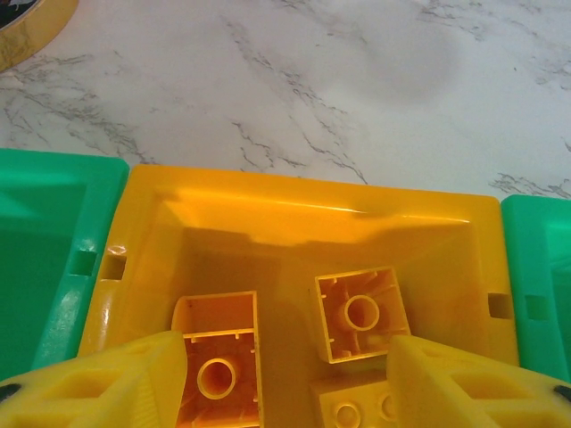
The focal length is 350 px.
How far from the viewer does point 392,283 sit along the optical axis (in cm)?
13.5

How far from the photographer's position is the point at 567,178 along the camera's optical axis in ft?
0.663

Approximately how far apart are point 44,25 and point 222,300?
212 mm

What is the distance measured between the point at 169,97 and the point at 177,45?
0.134 feet

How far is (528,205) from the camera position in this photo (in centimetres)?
10.9

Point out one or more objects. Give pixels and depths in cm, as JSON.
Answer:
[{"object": "yellow-orange bin", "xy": [295, 192], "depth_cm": 11.0}]

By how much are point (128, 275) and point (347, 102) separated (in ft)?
0.544

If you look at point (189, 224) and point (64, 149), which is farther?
point (64, 149)

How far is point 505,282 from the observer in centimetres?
10.3

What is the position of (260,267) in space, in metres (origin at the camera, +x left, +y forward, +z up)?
(0.012, 0.172, -0.025)

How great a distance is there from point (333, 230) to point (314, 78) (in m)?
0.129

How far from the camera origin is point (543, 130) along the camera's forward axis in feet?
0.695

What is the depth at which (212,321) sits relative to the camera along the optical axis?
0.138 m

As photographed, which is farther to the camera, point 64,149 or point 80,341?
point 64,149

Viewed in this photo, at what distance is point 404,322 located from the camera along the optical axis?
0.425 feet

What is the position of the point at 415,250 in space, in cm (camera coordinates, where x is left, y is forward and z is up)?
(-4.8, 12.9, -1.2)

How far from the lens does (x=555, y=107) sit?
0.713 feet
